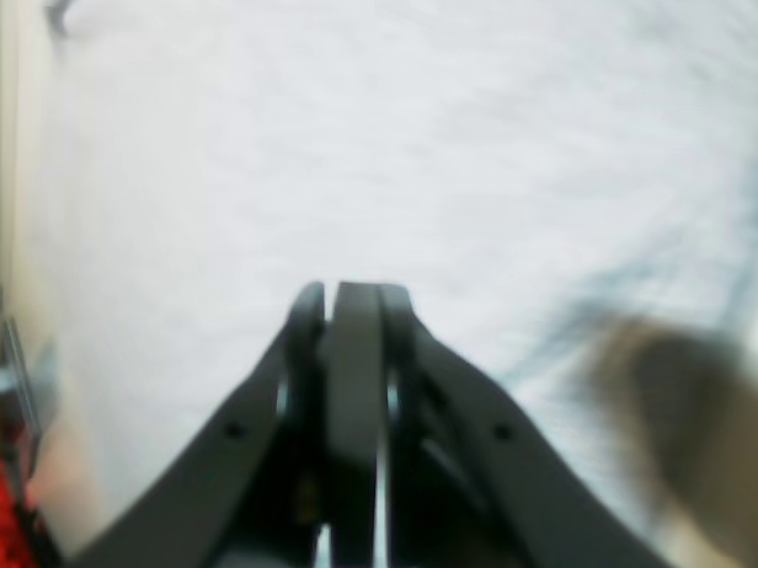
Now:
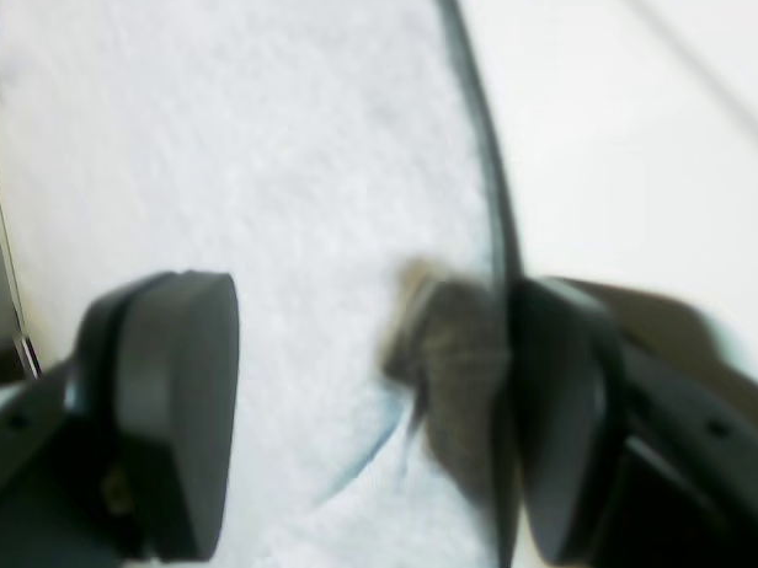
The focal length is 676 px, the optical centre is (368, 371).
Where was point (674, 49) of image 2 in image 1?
out of view
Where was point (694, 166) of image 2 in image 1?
out of view
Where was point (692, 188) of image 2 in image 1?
out of view
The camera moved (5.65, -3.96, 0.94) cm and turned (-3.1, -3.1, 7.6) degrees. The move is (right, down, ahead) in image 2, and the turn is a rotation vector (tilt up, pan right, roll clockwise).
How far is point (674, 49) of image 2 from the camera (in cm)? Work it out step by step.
Match in image 1: out of view, so can't triangulate
Estimated depth ≈ 8.2 cm
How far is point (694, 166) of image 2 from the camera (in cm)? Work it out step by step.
Match in image 1: out of view, so can't triangulate
Estimated depth ≈ 8.6 cm
